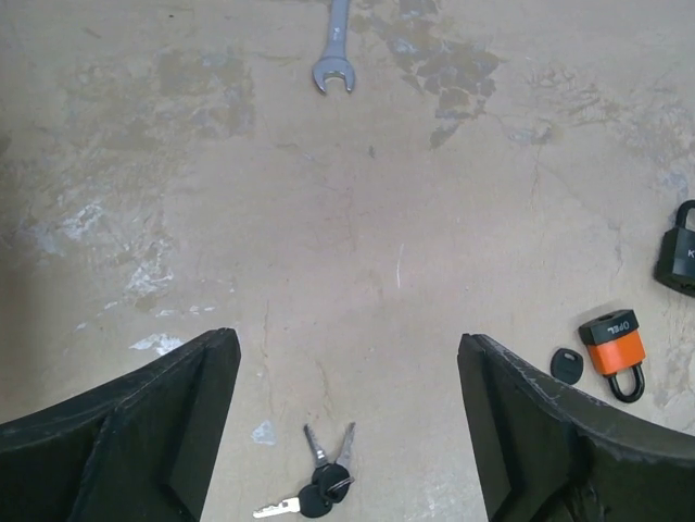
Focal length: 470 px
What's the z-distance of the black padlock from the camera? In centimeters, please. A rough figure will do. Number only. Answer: 39
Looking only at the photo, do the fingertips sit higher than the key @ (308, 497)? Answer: yes
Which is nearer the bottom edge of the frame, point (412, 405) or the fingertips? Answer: point (412, 405)
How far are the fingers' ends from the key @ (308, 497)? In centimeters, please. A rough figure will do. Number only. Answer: 22
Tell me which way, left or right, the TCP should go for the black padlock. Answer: right
